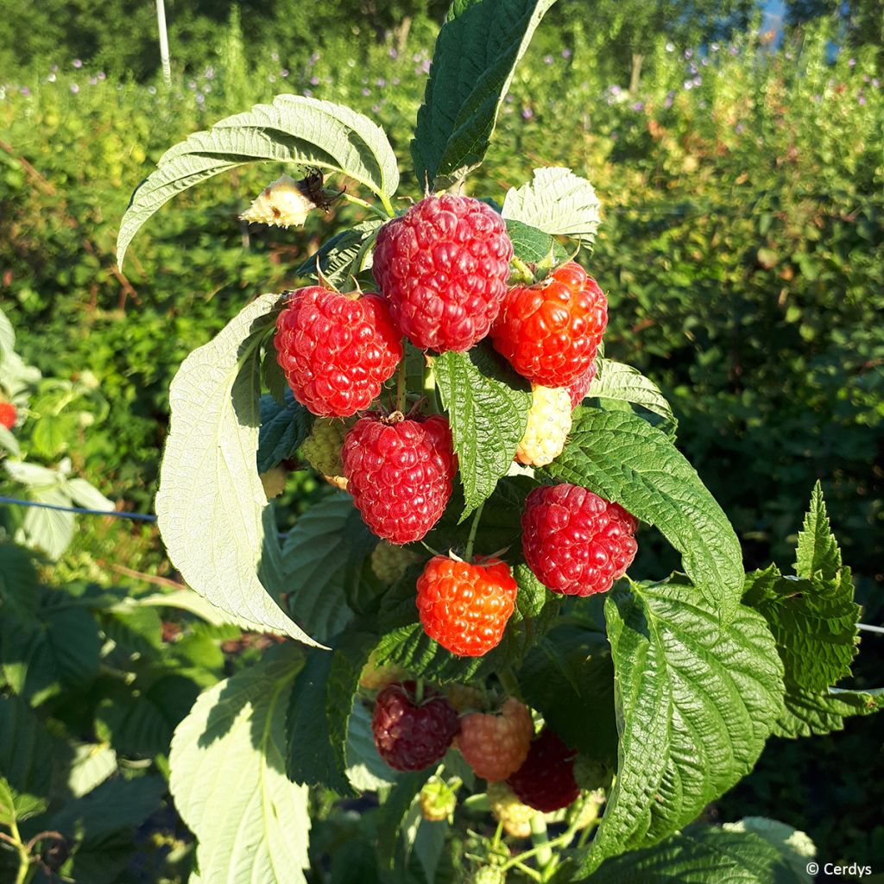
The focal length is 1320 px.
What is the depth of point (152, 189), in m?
0.22
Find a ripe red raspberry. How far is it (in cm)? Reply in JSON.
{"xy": [445, 271], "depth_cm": 20.5}
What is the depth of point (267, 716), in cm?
31.9
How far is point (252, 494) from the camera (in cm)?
23.6
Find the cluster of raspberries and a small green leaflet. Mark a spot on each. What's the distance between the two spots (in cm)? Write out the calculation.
Cluster of raspberries: pixel (416, 449), depth ≈ 22.2 cm
Small green leaflet: pixel (219, 472), depth ≈ 22.9 cm
Offset across the image ≈ 3.5 cm
Depth offset = 22.9 - 22.2 = 0.7 cm
Distance = sqrt(offset across the image^2 + depth offset^2) = sqrt(3.5^2 + 0.7^2) = 3.6 cm
